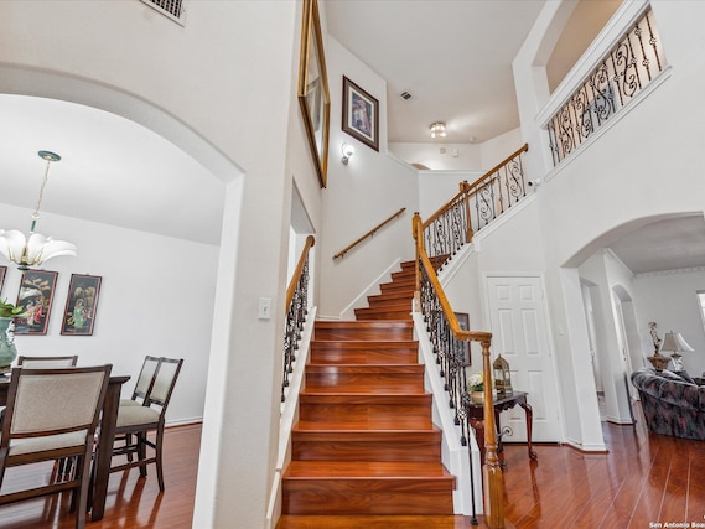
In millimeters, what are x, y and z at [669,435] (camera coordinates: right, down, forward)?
(4171, 2247, 4344)

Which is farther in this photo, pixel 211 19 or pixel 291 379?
pixel 291 379

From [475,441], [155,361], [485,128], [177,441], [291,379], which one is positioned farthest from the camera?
[485,128]

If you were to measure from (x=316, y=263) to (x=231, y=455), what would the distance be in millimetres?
2545

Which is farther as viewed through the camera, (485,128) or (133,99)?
(485,128)

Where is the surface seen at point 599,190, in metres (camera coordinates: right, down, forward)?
(2.52, -0.76, 3.39)

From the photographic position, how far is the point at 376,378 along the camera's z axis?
310 centimetres

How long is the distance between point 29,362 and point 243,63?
11.8ft

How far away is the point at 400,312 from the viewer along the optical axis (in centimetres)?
431

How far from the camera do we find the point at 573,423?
3842 millimetres

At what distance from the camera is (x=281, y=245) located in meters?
2.22

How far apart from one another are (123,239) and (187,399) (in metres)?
2.66

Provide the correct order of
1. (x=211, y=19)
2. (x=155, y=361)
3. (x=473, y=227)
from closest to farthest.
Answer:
(x=211, y=19), (x=155, y=361), (x=473, y=227)

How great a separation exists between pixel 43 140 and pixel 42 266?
2.38 m

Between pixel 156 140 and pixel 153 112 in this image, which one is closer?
pixel 153 112

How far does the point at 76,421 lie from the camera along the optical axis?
7.37 ft

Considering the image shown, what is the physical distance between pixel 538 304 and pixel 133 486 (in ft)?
15.5

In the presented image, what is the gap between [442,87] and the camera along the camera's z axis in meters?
6.54

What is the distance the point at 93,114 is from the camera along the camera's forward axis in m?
2.67

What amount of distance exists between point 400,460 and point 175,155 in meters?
3.36

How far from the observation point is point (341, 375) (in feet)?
10.2

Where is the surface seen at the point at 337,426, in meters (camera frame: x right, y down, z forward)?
(-0.11, 1.28, 2.67)

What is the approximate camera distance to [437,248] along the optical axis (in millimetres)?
5662
